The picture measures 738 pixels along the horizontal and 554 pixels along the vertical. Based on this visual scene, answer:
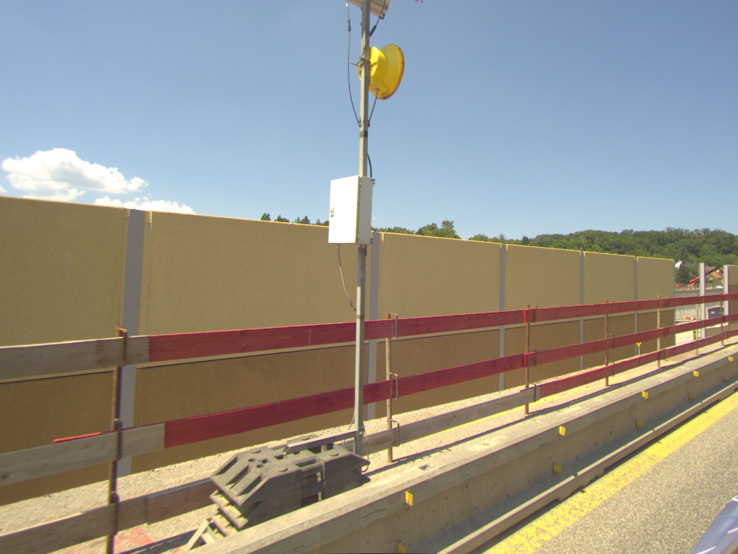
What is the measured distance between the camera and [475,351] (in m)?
12.7

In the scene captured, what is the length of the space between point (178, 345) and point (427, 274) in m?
6.16

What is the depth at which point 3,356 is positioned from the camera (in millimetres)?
6394

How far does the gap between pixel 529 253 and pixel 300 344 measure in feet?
28.1

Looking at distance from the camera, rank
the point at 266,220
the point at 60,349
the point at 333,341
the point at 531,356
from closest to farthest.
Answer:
1. the point at 60,349
2. the point at 266,220
3. the point at 333,341
4. the point at 531,356

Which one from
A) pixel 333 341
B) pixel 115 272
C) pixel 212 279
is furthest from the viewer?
pixel 333 341

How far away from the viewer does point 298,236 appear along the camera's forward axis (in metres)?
9.32

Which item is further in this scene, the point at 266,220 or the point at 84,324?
the point at 266,220

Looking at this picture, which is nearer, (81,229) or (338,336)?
(81,229)

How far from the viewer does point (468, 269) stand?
496 inches

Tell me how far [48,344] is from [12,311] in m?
0.63

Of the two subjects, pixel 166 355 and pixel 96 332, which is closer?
pixel 96 332

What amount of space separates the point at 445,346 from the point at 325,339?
12.1 feet

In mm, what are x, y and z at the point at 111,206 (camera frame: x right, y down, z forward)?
(-4012, -1068, 7238)

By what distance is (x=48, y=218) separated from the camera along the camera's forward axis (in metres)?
6.74

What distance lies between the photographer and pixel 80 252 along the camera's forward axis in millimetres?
6982

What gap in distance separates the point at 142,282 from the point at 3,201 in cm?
206

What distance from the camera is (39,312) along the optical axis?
667 cm

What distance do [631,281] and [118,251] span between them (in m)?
19.4

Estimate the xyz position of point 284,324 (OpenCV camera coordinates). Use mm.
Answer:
(-1654, 909, 9092)

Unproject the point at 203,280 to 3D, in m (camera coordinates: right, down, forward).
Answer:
(-2.90, 0.06, 8.12)

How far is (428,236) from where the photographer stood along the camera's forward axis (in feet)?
38.2

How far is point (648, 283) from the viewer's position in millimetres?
20478
